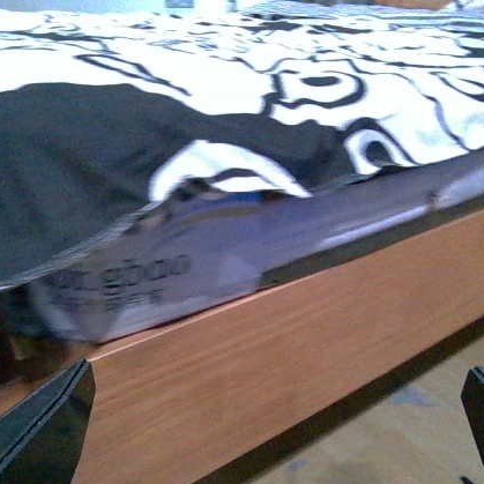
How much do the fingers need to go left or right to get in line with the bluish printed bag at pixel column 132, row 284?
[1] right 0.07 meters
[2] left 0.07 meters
[2]
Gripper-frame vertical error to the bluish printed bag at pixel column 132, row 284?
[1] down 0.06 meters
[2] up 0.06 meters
[1]
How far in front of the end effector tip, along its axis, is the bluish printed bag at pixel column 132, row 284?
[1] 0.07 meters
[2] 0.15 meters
[2]
